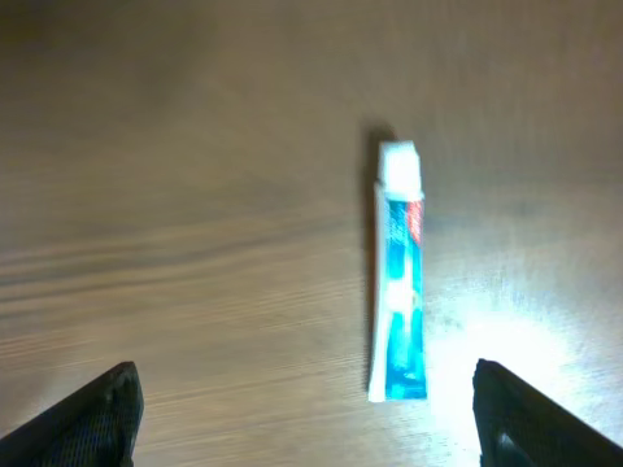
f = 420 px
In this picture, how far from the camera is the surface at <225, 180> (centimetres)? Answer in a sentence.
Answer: The surface at <225, 180> lies at roughly 22.1 centimetres from the camera.
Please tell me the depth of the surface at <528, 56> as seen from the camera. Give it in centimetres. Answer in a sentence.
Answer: Seen from the camera, the surface at <528, 56> lies at a depth of 21.8 centimetres.
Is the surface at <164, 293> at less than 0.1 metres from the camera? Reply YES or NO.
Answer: NO
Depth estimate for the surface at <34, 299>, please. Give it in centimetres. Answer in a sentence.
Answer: The depth of the surface at <34, 299> is 22.7 centimetres.
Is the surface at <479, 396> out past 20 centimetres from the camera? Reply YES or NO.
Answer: NO
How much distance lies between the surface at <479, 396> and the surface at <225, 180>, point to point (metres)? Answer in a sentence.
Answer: The surface at <479, 396> and the surface at <225, 180> sit about 0.165 metres from each other.
